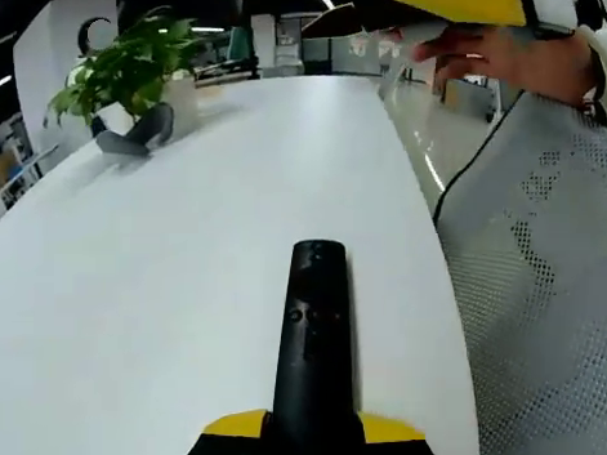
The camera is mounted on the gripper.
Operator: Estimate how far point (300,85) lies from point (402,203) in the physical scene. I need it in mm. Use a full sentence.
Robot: A string stretched from point (402,203) to point (300,85) would measure 860 millimeters.
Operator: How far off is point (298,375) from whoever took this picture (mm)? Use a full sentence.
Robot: Point (298,375) appears at a camera distance of 106 millimeters.
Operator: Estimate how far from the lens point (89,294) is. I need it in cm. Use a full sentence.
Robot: Looking through the camera, point (89,294) is about 18.5 centimeters away.
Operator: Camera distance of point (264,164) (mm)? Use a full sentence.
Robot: The distance between the lens and point (264,164) is 342 millimeters.
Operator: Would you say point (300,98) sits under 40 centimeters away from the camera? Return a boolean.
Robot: false
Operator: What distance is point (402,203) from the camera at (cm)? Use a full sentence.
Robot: From the viewpoint of this photo, point (402,203) is 25.6 centimeters away.
